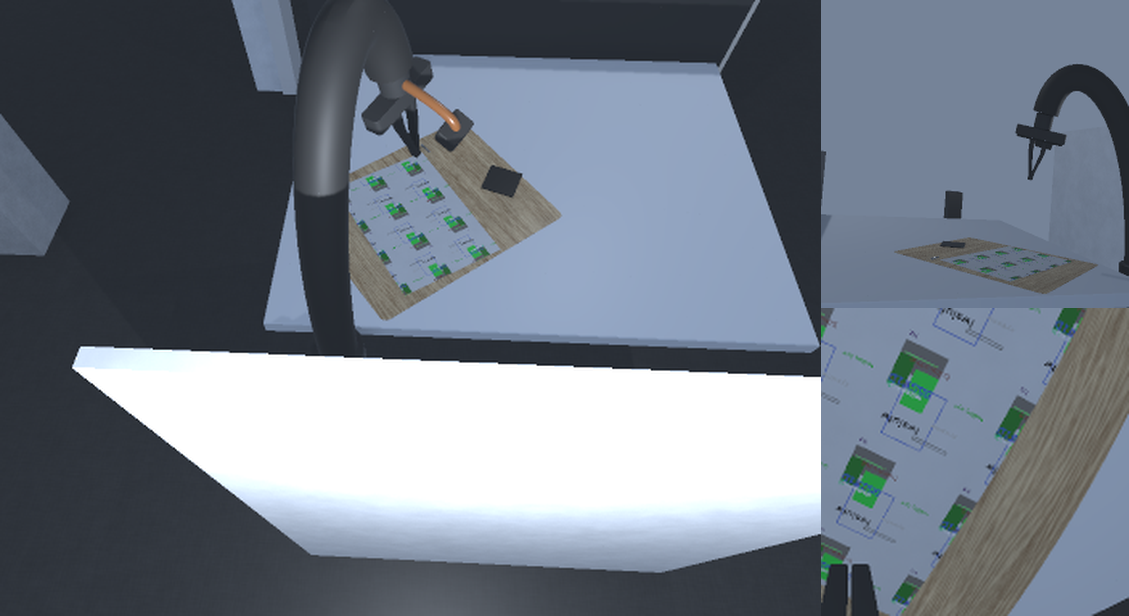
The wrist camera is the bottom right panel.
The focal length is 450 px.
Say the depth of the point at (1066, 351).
~304 mm.
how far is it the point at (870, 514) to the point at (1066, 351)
~191 mm.
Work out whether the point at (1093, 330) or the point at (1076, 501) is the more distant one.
The point at (1076, 501).
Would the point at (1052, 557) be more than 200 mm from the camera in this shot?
Yes.
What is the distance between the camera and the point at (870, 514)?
~341 mm.
